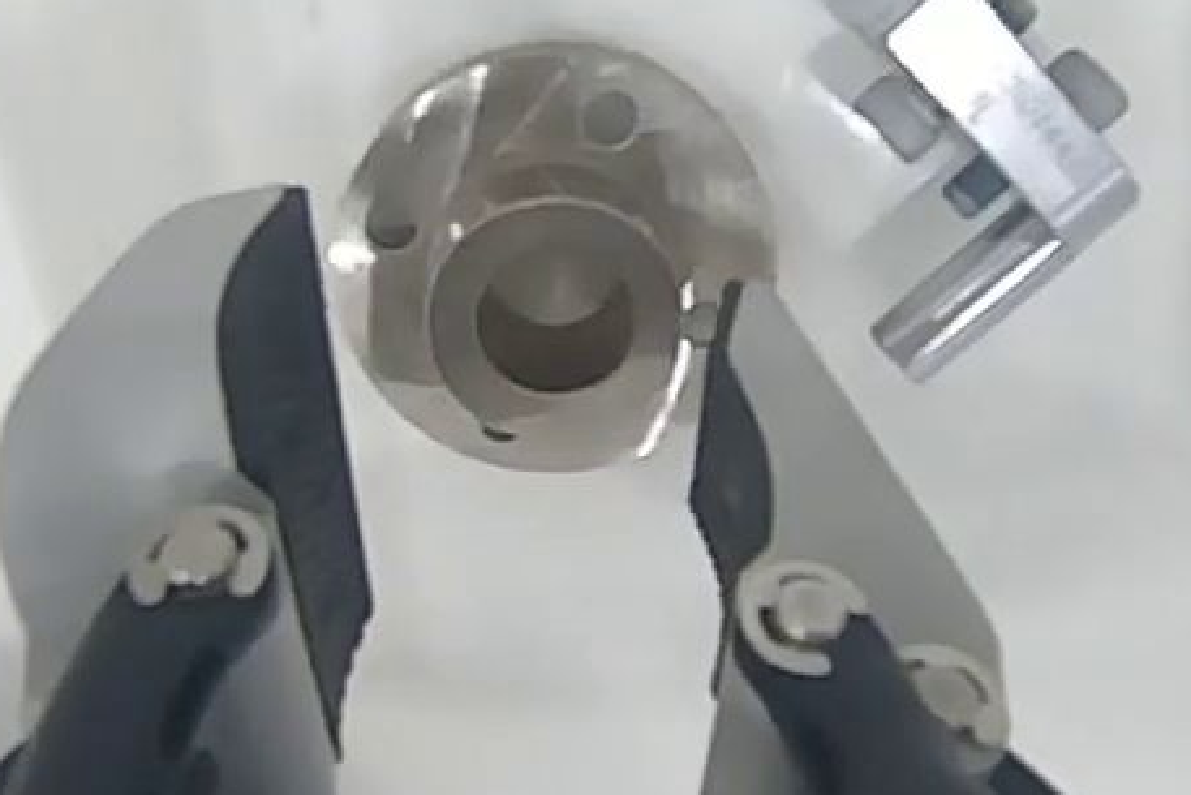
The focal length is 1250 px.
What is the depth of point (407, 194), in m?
0.14
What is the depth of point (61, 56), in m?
0.16
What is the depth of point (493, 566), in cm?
18.1
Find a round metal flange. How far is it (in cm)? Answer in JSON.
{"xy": [540, 233], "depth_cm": 13.9}
